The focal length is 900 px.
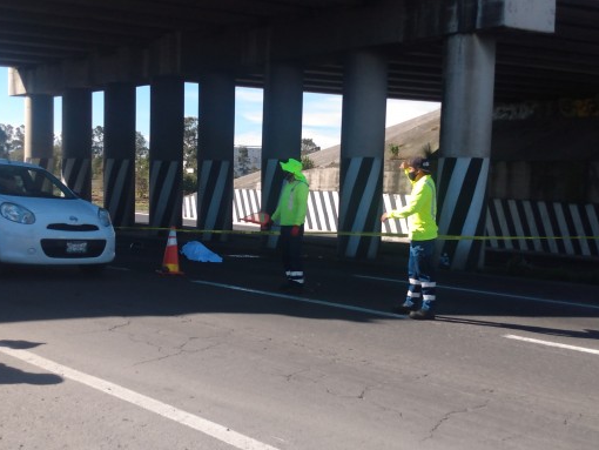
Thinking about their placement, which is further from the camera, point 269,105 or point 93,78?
point 93,78

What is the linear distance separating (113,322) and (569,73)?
2286cm

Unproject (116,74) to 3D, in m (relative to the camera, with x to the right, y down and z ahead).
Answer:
(-5.91, -4.86, 29.09)

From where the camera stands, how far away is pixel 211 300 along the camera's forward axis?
11271mm

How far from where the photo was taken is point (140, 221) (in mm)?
37970

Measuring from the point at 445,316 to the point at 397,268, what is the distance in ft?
22.9

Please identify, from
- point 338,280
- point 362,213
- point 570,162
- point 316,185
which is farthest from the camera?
point 316,185

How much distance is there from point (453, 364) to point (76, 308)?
4.50m

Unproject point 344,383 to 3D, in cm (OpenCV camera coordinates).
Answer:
(35, 124, 707)

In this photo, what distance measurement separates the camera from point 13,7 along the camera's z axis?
71.9ft

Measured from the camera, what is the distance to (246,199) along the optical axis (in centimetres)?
4009

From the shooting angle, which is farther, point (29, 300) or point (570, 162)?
point (570, 162)

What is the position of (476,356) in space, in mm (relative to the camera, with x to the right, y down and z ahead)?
(1621, 1208, 8319)

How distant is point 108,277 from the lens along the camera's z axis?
13252 millimetres

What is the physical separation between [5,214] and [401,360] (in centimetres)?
639

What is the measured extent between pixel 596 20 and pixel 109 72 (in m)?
15.5

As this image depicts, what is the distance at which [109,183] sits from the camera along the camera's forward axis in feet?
100

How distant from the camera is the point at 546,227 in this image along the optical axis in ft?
87.7

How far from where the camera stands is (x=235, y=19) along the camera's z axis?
2292cm

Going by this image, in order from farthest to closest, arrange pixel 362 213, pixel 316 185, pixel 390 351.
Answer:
1. pixel 316 185
2. pixel 362 213
3. pixel 390 351

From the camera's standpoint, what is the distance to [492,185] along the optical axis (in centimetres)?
3092

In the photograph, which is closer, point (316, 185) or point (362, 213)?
point (362, 213)

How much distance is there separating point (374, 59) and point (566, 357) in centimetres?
1285
